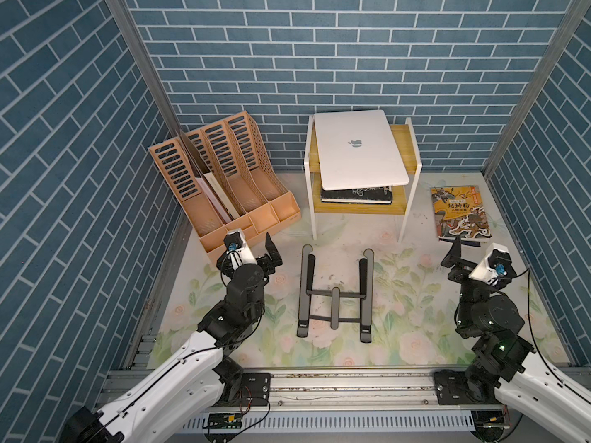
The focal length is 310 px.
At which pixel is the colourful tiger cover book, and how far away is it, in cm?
(461, 212), 108.4 cm
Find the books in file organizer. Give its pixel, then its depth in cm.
(226, 214), 94.0 cm
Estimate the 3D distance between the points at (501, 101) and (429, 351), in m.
0.828
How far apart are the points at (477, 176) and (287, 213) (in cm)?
78.3
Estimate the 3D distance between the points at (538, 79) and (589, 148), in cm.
29.4
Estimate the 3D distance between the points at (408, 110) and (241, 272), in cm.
78.2
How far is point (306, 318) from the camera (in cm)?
84.8
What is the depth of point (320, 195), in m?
0.921
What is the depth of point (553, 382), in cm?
52.3
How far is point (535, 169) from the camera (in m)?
0.988
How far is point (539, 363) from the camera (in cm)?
54.9
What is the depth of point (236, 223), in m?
0.971
